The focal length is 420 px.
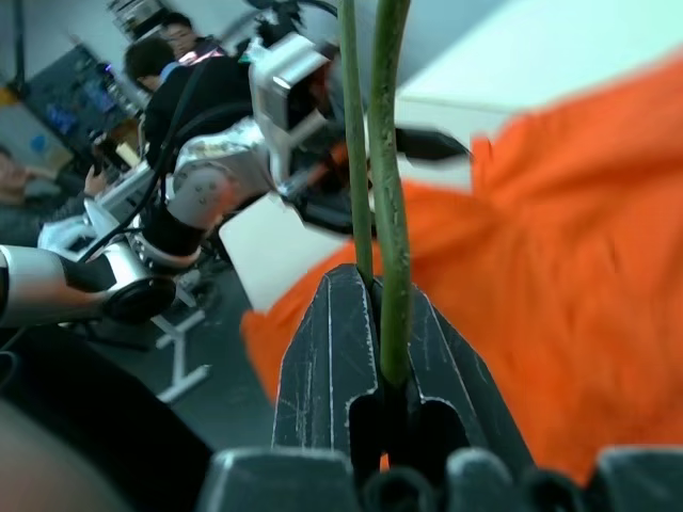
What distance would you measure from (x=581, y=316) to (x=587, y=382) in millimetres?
45

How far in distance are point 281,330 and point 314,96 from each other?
230 millimetres

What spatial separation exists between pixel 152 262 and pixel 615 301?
0.367 m

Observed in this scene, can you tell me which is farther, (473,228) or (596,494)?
(473,228)

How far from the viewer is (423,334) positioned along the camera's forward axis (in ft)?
0.221

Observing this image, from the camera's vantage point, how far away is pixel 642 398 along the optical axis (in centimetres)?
20.0

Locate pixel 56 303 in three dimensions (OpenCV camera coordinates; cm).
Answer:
(-23.6, 4.1, 35.2)

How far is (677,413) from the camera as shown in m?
0.191

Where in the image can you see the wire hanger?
(390, 212)

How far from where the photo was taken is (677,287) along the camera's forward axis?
0.763ft

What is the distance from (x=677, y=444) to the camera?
7.33 inches

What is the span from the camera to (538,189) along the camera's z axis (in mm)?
349

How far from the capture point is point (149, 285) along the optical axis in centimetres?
39.1

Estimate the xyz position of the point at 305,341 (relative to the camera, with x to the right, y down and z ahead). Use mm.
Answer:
(-5, 14, 69)

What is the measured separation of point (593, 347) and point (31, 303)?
402 millimetres

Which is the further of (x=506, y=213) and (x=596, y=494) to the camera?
(x=506, y=213)

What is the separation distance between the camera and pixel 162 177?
1.163 ft

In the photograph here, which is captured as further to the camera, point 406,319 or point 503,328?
point 503,328
